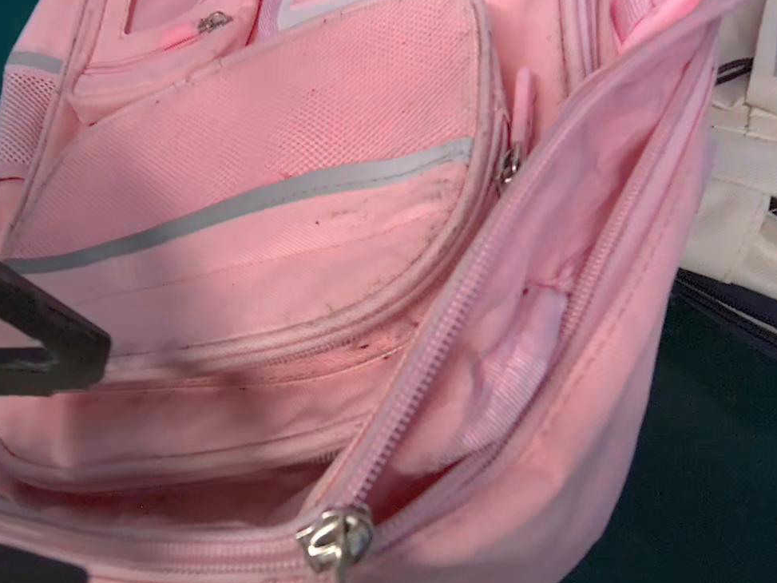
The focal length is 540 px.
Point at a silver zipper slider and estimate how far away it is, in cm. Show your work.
Pixel: (339, 537)
Edges: (310, 525), (363, 553)
Span in the image = sqrt((363 - 310)^2 + (553 - 525)^2) = 60 px
Actual span ≈ 1.1 cm
Depth = focal length * actual span / span in the image = 540 * 1.1 / 60 = 9.9 cm
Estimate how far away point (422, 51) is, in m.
0.160
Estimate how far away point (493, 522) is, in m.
0.117
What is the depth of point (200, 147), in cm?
18.7
